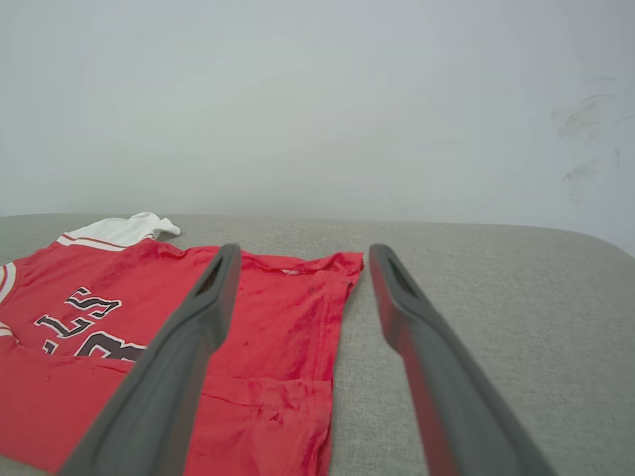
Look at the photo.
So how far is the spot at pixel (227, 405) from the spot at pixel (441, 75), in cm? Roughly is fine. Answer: Roughly 54 centimeters.
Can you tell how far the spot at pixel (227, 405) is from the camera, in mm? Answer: Roughly 214 millimeters.
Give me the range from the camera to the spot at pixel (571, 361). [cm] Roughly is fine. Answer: Roughly 25 centimeters.
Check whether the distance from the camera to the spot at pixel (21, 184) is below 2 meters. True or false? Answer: True.
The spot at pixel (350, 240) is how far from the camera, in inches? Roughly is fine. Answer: Roughly 16 inches.
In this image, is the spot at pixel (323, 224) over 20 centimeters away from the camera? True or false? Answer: True.
